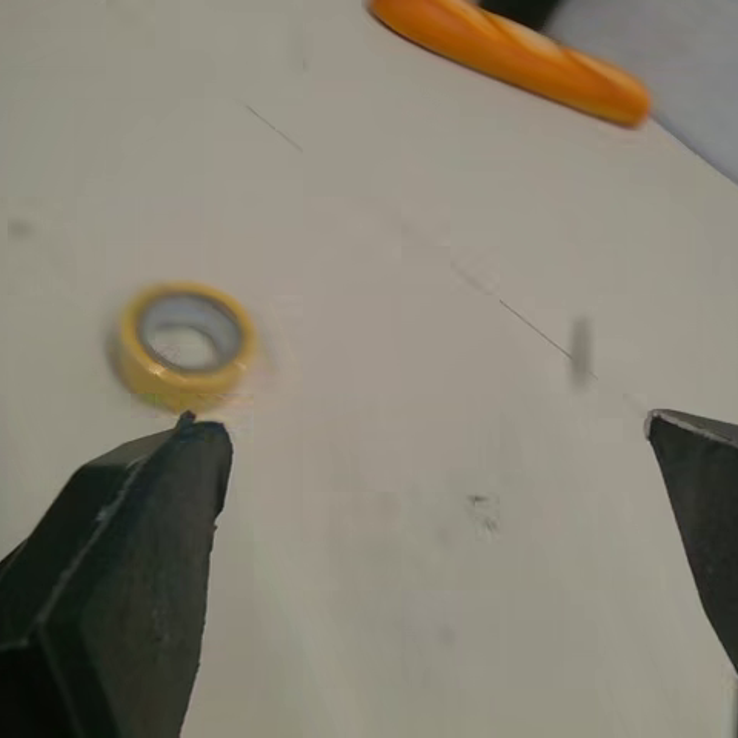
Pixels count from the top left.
Guess how far the yellow tape roll is from the lens. [centimeters]
22.1 centimetres
Planning a pinch grasp on the yellow tape roll: how wide is it (centimeters)?
4.4 centimetres
